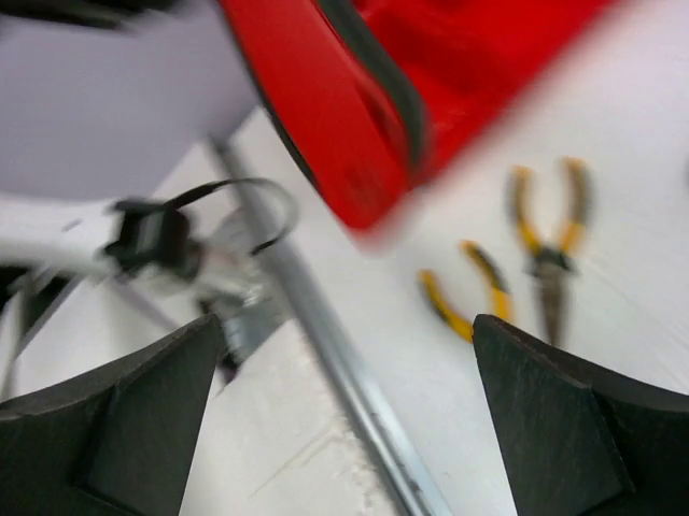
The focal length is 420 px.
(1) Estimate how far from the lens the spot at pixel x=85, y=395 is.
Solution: 8.1 centimeters
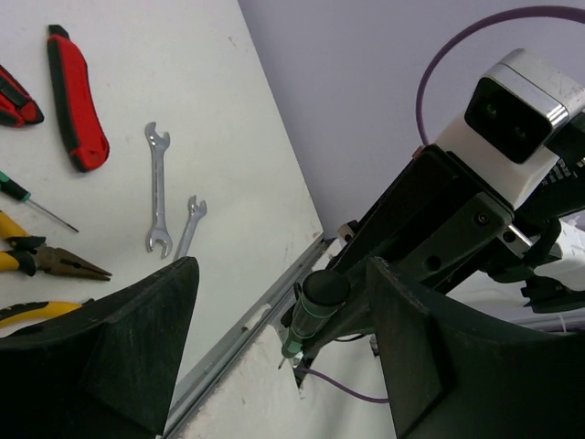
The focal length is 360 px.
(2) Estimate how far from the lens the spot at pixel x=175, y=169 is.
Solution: 45.9 centimeters
